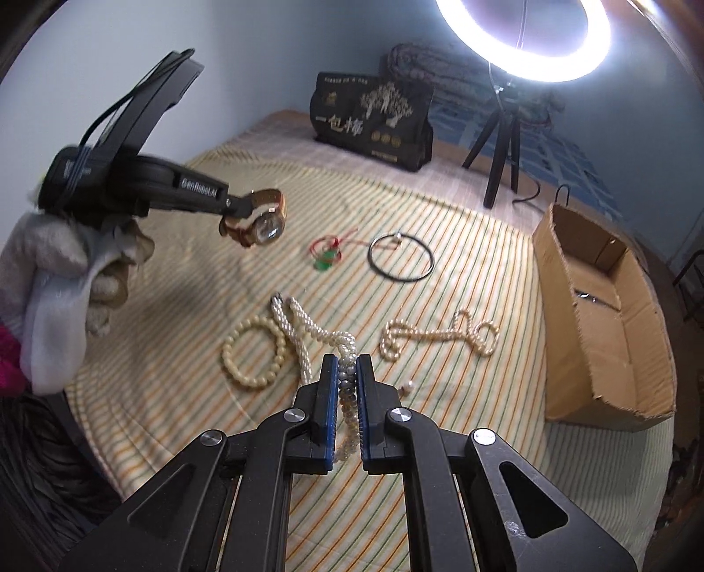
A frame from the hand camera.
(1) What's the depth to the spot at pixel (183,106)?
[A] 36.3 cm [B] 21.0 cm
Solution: [A] 36.3 cm
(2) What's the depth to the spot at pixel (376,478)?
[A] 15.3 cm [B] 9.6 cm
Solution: [A] 15.3 cm
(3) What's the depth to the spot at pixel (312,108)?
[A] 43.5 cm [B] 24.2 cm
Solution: [A] 43.5 cm
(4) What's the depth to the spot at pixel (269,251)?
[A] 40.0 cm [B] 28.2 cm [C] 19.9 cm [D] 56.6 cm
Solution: [B] 28.2 cm
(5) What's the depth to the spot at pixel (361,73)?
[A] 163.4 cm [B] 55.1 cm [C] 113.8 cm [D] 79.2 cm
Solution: [D] 79.2 cm
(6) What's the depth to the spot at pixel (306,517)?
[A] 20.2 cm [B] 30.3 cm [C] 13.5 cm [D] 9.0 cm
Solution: [C] 13.5 cm
